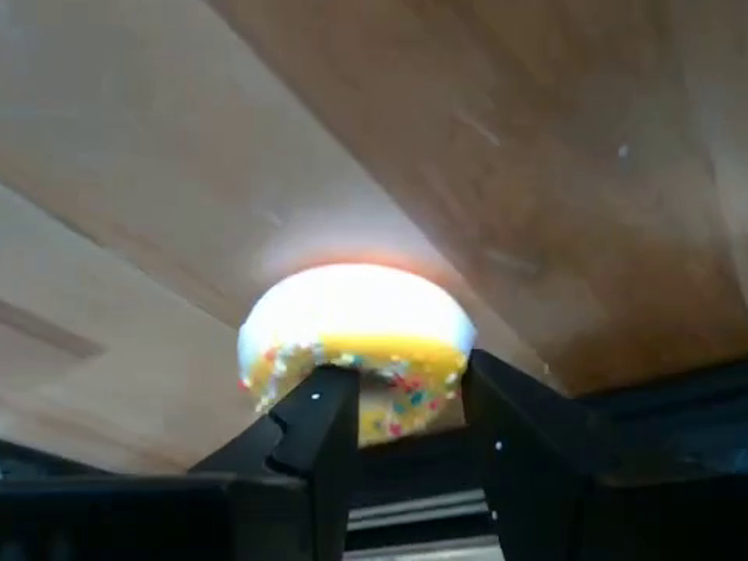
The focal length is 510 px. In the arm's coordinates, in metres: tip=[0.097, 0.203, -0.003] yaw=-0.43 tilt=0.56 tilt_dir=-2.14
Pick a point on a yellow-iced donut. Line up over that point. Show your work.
Yellow-iced donut: at (359, 317)
Spot straight below the gripper: (419, 366)
Gap right in the image ≈ -0.012 m
Gap up in the image ≈ 0.020 m
Image right, in the arm's axes = (cos(yaw), sin(yaw)) = (cos(-0.43), sin(-0.43)) = (0.909, -0.417)
Image up, in the arm's axes = (-sin(yaw), cos(yaw)) = (0.417, 0.909)
Move = gap right · image right + gap up · image up = -0.012 · (0.909, -0.417) + 0.020 · (0.417, 0.909) = (-0.003, 0.023) m
Goal = tip + move = (0.097, 0.203) + (-0.003, 0.023) = (0.094, 0.226) m
Distance to move = √((-0.003)² + 0.023²) = 0.023 m
Lined up before the move (within 0.02 m)? 0.023 ≥ 0.02, so no
